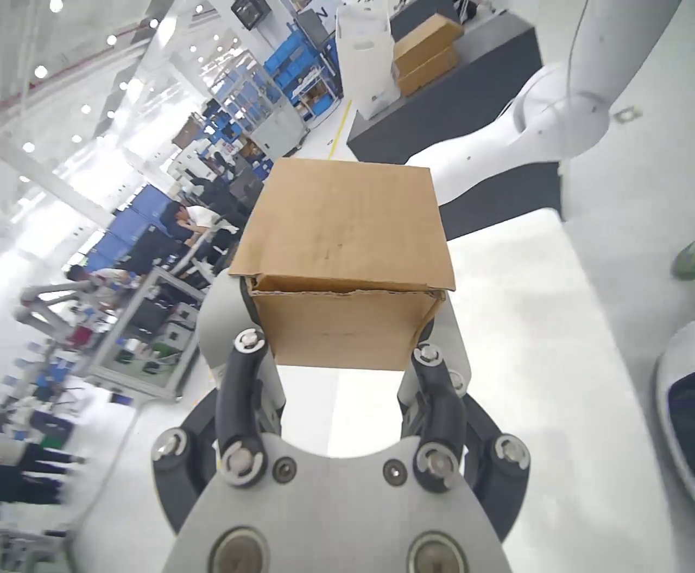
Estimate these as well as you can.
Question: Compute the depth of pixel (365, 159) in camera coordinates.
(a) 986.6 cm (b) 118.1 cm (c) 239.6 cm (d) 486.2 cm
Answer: (b)

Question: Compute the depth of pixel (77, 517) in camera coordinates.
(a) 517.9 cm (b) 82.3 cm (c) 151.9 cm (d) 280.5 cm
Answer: (d)

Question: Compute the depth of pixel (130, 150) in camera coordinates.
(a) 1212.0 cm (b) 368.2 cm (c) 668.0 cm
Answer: (c)

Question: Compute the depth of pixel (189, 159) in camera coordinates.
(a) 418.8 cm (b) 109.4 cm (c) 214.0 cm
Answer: (a)

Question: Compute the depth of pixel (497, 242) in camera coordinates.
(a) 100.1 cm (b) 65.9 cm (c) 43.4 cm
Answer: (b)

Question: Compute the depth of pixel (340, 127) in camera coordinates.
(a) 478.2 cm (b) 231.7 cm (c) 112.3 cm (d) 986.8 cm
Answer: (a)

